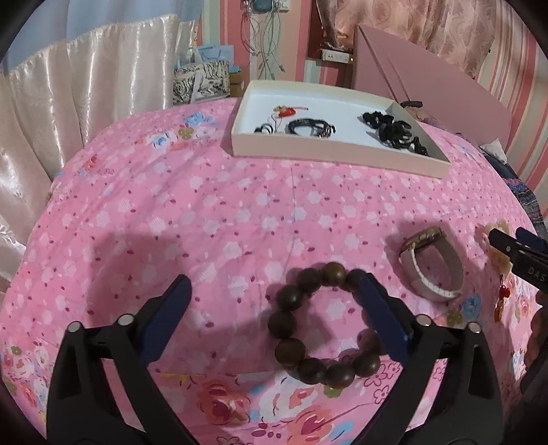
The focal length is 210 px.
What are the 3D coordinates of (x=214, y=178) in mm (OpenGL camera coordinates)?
(-65, 44, -225)

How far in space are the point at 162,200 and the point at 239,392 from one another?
18.6cm

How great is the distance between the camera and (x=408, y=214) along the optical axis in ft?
0.677

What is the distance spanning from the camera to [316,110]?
35.5cm

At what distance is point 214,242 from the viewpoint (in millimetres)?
173

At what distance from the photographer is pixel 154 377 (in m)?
0.098

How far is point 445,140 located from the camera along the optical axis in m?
0.347

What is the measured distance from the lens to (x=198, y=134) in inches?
11.01

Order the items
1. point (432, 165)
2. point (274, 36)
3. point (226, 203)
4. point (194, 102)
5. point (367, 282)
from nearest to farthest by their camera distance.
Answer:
point (367, 282) → point (226, 203) → point (432, 165) → point (194, 102) → point (274, 36)

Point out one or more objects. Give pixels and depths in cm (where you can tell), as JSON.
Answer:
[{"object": "white-strap watch", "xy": [429, 263], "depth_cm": 16.7}, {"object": "dark wooden bead bracelet", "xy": [322, 325]}, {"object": "white tray", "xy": [328, 156], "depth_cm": 24.9}, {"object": "bag", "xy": [202, 81], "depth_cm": 58.4}, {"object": "satin curtain", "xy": [85, 102]}]

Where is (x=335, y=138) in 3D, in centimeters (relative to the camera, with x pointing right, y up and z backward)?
(9.3, 12.1, -29.4)

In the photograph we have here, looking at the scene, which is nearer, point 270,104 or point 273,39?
point 270,104

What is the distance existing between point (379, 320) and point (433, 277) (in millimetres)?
134

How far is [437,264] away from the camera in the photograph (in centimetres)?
16.5

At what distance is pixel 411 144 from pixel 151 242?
0.422 metres

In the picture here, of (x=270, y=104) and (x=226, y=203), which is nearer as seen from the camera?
(x=226, y=203)

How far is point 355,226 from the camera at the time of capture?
0.193 meters

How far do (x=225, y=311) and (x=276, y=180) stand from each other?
145 mm
